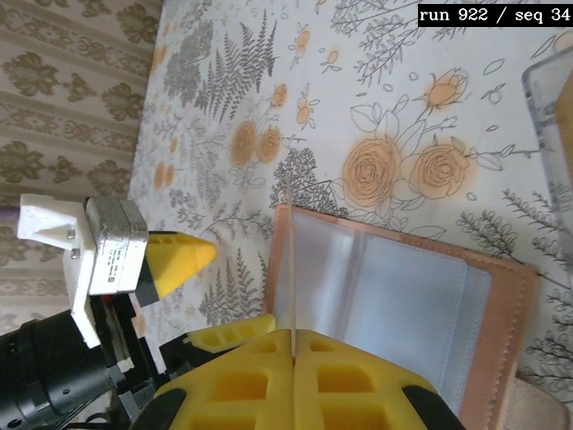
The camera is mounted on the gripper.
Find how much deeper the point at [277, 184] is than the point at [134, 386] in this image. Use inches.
2.9
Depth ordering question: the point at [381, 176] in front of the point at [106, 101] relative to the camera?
Yep.
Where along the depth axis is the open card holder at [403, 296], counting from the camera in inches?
6.6
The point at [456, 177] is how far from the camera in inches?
6.2
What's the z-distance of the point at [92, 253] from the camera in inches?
6.8
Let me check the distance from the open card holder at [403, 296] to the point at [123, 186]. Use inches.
24.7
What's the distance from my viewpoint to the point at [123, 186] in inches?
26.1
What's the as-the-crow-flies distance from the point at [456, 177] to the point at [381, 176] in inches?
1.6
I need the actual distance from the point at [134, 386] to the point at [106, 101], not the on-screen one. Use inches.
22.6
